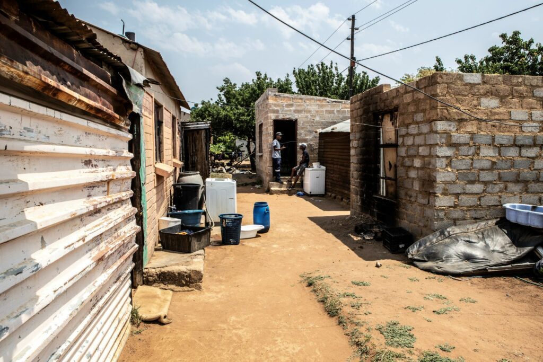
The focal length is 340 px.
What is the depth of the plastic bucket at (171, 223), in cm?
578.9
